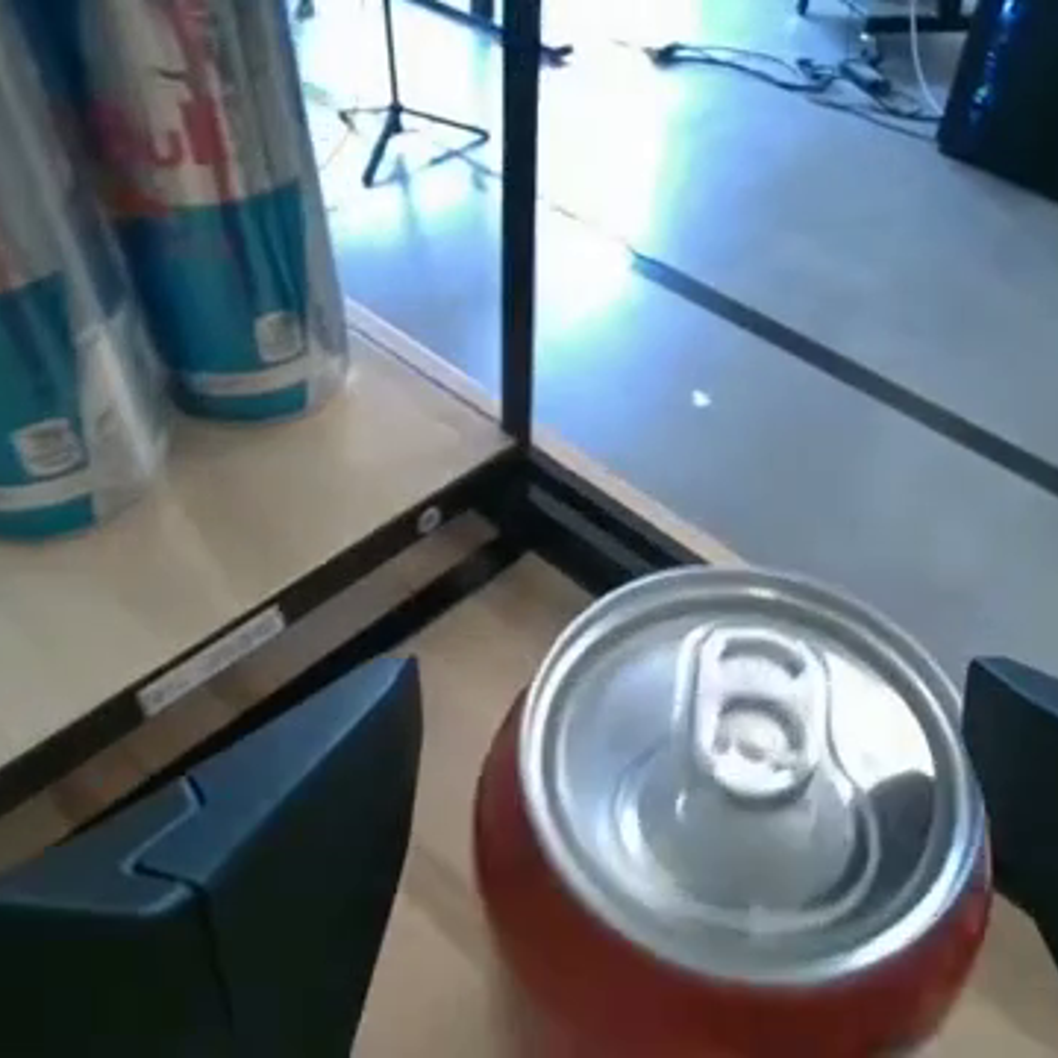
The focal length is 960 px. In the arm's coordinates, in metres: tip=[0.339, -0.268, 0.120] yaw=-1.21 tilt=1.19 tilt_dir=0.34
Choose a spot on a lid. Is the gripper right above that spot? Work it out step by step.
Lid: pixel (742, 733)
Spot straight below the gripper: (718, 704)
Offset right in the picture ≈ 0.002 m
Offset up in the picture ≈ -0.003 m
Picture right, in the arm's axes = (cos(yaw), sin(yaw)) = (cos(-1.21), sin(-1.21)) = (0.353, -0.936)
Picture up, in the arm's axes = (-sin(yaw), cos(yaw)) = (0.936, 0.353)
Move = offset right × picture right + offset up × picture up = 0.002 × (0.353, -0.936) + (-0.003) × (0.936, 0.353) = (-0.002, -0.003) m
Goal = tip + move = (0.339, -0.268) + (-0.002, -0.003) = (0.337, -0.271) m
Length of the move = √((-0.002)² + (-0.003)²) = 0.004 m
Lined up (within 0.02 m)? 0.004 < 0.02, so yes
